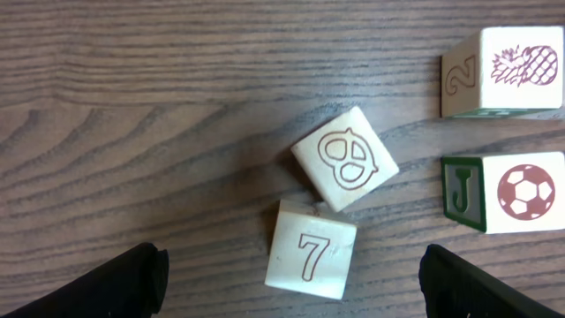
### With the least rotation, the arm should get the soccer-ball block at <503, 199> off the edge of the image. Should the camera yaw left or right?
left

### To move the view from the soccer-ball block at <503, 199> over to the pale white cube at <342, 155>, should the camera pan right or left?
left

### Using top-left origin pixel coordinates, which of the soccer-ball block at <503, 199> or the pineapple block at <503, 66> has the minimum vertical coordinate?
the pineapple block

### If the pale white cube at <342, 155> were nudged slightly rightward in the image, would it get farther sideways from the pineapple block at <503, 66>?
no

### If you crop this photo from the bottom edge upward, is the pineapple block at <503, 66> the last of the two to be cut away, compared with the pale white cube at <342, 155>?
yes

